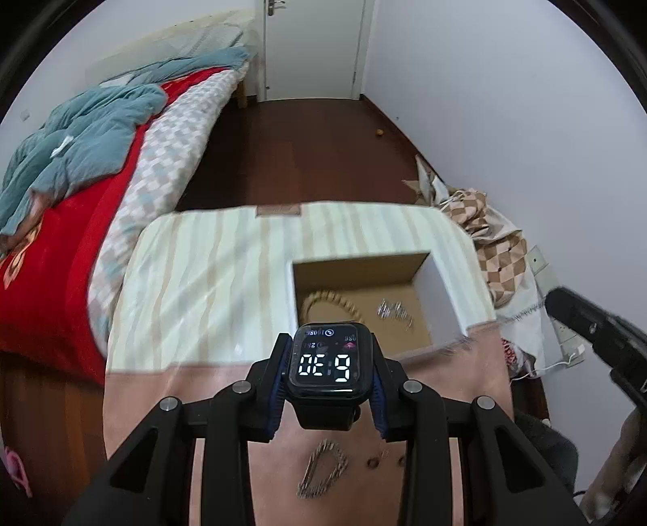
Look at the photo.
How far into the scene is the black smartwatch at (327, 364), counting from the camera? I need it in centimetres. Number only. 9.1
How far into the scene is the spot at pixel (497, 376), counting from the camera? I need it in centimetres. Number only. 27.6
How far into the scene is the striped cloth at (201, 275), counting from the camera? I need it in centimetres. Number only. 32.1
